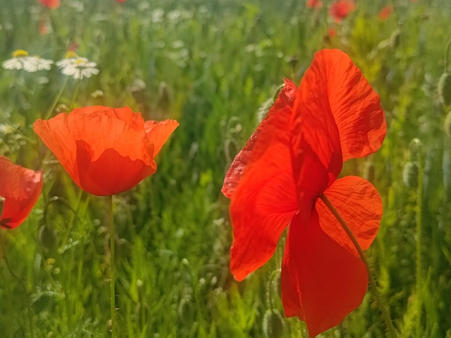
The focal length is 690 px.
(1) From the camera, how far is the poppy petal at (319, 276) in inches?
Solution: Roughly 8.6 inches.
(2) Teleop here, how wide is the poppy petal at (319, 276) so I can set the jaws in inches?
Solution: I'd put it at 1.5 inches.
